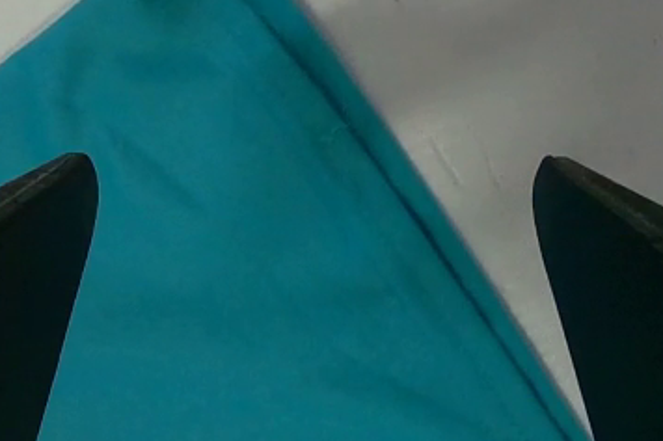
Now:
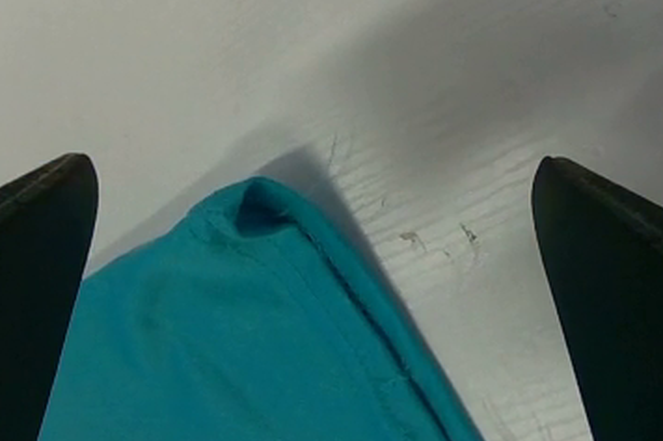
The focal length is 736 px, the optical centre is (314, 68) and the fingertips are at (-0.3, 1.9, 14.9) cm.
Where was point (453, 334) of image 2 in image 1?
[400, 79]
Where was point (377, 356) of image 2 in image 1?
[316, 109]
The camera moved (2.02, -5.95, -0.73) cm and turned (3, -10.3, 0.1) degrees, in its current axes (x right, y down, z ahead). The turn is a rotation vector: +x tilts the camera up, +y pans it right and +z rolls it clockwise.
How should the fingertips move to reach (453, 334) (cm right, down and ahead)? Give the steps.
Same point in image 1: (400, 79)
Lens distortion: small
Without the rotation = (400, 79) rotated by (-3, 10.3, -0.1) degrees = (539, 119)
Shift in y = 119 - 334 = -215 px
Pixels from centre = 119 - 68 = 51 px
Depth = (focal length * move down - pixels from centre * move ahead) / shift = (736 * (-5.95) - 51 * (-0.73)) / (-215) = (-4379.2 - (-37.23)) / (-215) = -4341.97 / (-215) = 20.2 cm
Right of the camera = (x - centre x) * depth / focal length = (453 - 314) * 20.2 / 736 = 3.8 cm
Down from the camera = (y - centre y) * depth / focal length = (334 - 68) * 20.2 / 736 = 7.3 cm
Offset = (right, down, depth) - fingertips = (3.8, 7.3, 20.2) - (-0.3, 1.9, 14.9) = (4.1, 5.4, 5.3) cm
Between the fingers? no
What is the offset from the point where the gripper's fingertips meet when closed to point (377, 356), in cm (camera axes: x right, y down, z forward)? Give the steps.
Same point in image 1: (316, 109)
Lens distortion: small
Without the rotation = (316, 109) rotated by (-3, 10.3, -0.1) degrees = (450, 149)
Shift in y = 149 - 356 = -207 px
Pixels from centre = 149 - 68 = 81 px
Depth = (focal length * move down - pixels from centre * move ahead) / shift = (736 * (-5.95) - 81 * (-0.73)) / (-207) = (-4379.2 - (-59.13)) / (-207) = -4320.07 / (-207) = 20.9 cm
Right of the camera = (x - centre x) * depth / focal length = (377 - 314) * 20.9 / 736 = 1.8 cm
Down from the camera = (y - centre y) * depth / focal length = (356 - 68) * 20.9 / 736 = 8.2 cm
Offset = (right, down, depth) - fingertips = (1.8, 8.2, 20.9) - (-0.3, 1.9, 14.9) = (2.1, 6.3, 6.0) cm
Between the fingers? no
